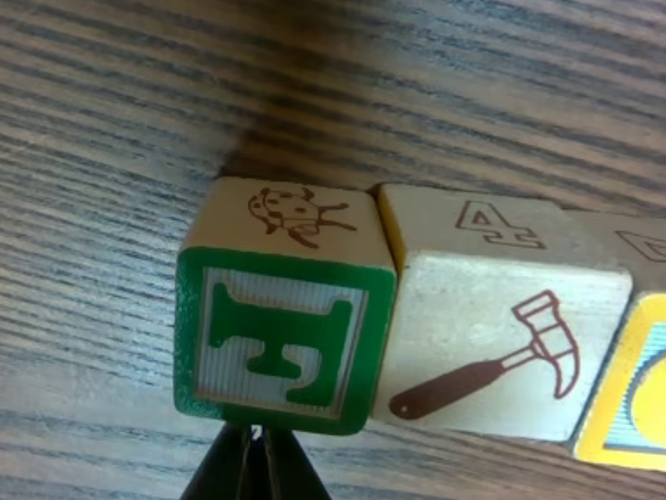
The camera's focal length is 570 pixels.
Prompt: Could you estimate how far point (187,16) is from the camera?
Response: Looks like 8.9 centimetres.

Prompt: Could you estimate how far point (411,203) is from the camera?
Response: Looks like 9.5 centimetres.

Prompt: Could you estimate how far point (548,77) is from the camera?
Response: Looks like 9.7 centimetres.

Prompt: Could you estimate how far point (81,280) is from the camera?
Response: Looks like 10.9 centimetres.

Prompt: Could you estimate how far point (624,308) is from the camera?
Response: Looks like 8.2 centimetres.

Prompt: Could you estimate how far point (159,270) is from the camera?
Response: Looks like 10.9 centimetres.

